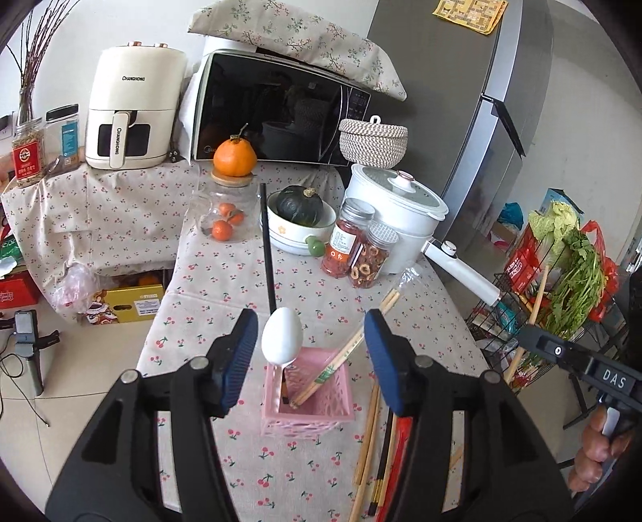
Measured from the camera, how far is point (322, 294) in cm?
43.0

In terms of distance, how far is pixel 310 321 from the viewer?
375 millimetres

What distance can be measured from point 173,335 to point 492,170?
0.953 metres

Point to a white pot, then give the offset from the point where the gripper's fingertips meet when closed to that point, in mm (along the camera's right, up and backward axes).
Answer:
[397, 217], offset (163, 100, -303)

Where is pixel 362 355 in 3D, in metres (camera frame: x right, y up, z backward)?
(0.079, -0.156, -0.347)

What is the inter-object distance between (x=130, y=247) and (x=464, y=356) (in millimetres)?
775

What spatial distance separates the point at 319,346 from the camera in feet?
1.122

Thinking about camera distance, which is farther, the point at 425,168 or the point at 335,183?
the point at 335,183

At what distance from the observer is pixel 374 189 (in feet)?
1.425

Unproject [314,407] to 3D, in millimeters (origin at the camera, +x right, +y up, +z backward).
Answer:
(5, -182, -249)

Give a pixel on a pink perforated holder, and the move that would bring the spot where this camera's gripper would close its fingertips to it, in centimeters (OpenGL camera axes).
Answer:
[332,399], offset (2.3, -11.0, -8.2)

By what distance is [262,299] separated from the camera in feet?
1.255

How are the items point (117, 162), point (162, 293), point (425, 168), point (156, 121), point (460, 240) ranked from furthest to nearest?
point (460, 240), point (425, 168), point (162, 293), point (156, 121), point (117, 162)

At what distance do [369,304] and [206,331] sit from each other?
0.285 metres

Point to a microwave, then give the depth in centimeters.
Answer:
(277,109), 49.4 centimeters

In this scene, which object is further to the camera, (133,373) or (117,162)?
(117,162)

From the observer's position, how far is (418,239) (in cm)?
46.3

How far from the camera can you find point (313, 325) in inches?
14.58

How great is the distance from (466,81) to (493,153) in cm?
23.5

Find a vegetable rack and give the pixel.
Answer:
(562, 273)

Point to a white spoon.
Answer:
(282, 335)

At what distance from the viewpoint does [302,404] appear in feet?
0.832

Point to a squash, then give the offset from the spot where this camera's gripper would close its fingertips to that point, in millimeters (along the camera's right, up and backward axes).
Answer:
[301, 221], offset (-16, 95, -346)
